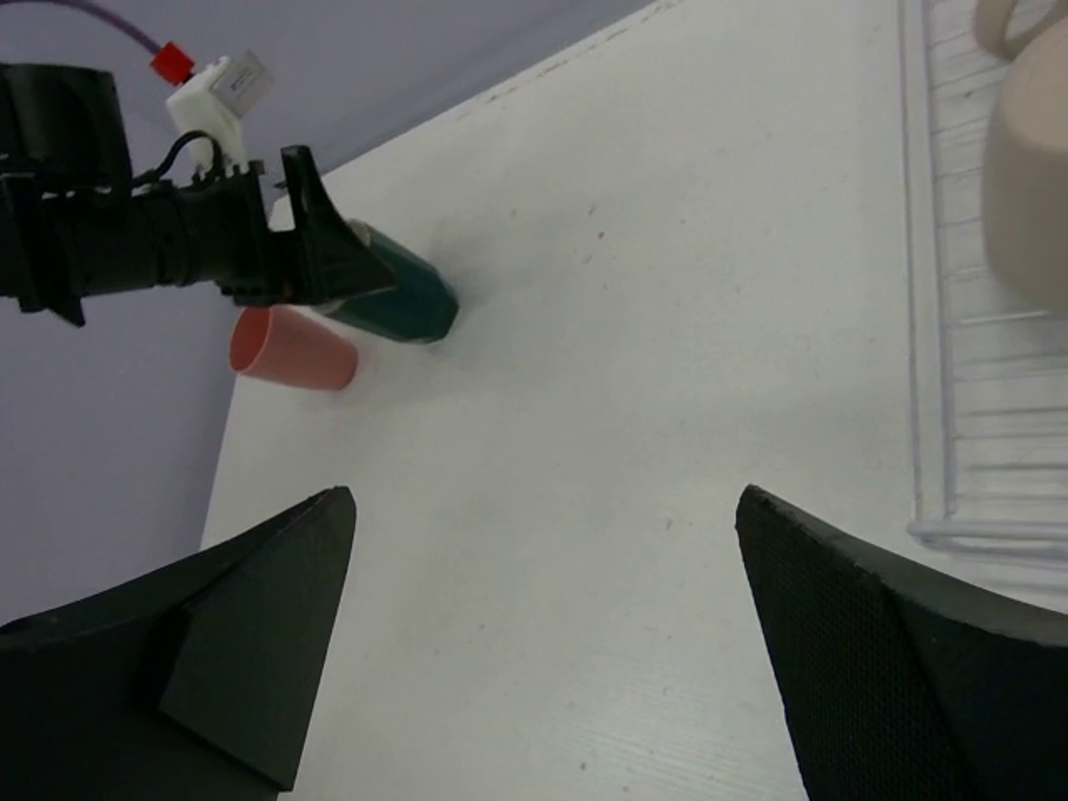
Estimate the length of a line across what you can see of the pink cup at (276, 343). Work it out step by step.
Real size: about 12.0 cm
Endpoints: (232, 332), (355, 363)
Apparent size = sqrt((355 - 232)^2 + (363 - 332)^2) = 127 px
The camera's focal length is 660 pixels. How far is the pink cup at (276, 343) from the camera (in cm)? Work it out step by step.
Depth = focal length * real size / apparent size = 660 * 12.0 / 127 = 62.4 cm
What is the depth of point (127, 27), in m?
0.666
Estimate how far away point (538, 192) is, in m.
0.570
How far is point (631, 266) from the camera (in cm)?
48.5
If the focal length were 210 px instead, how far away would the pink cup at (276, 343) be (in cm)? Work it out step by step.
Depth = focal length * real size / apparent size = 210 * 12.0 / 127 = 19.8 cm
